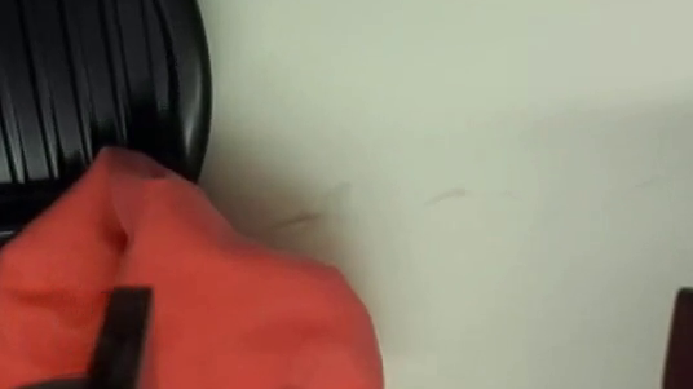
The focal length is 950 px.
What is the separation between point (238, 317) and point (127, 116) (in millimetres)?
107

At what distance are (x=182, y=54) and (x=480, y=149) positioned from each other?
5.57 inches

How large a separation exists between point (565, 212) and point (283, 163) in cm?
13.1

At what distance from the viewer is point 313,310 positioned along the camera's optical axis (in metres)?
0.388

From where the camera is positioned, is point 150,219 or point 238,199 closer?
point 150,219

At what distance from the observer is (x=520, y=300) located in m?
0.464

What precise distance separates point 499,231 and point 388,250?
0.051 meters

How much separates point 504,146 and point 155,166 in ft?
0.518

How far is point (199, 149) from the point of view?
40.6cm

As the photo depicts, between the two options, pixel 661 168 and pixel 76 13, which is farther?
pixel 661 168

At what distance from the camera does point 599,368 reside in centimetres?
48.0

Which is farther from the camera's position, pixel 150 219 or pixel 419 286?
pixel 419 286

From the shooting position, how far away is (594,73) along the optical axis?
430mm

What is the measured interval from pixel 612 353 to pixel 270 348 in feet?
0.603

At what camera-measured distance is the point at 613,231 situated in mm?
456

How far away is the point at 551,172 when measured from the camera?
1.457 ft

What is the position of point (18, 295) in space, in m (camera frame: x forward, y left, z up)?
(0.397, 0.142, -0.044)

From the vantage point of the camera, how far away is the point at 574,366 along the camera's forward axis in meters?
0.478

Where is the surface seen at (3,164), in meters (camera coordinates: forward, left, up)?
(0.418, 0.157, 0.014)

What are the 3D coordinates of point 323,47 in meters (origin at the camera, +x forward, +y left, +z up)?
(0.416, 0.011, 0.064)

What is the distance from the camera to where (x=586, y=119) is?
0.437 meters
